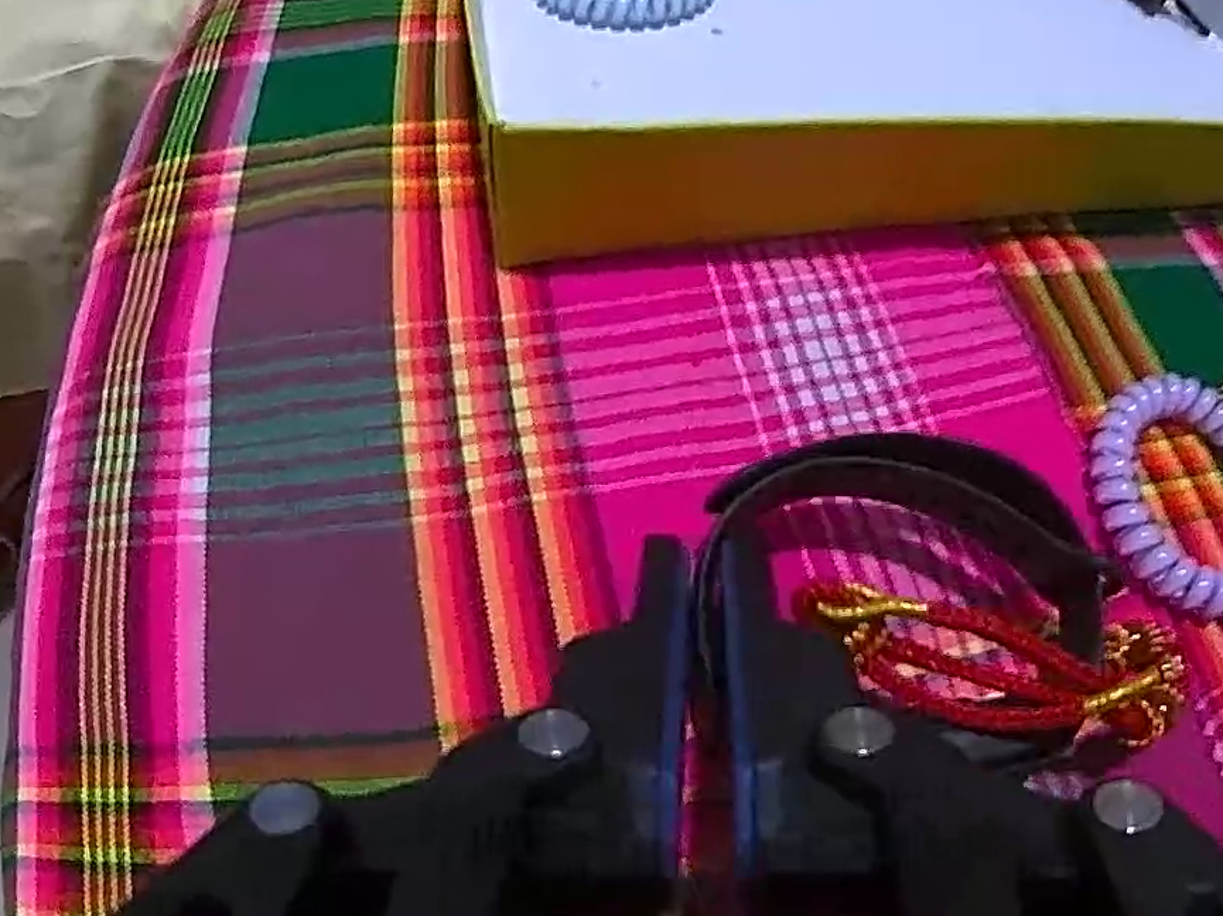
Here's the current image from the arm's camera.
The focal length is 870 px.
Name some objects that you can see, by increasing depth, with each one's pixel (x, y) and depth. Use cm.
1. red braided cord bracelet: [1140, 683]; 11.5 cm
2. black headband: [983, 495]; 13.2 cm

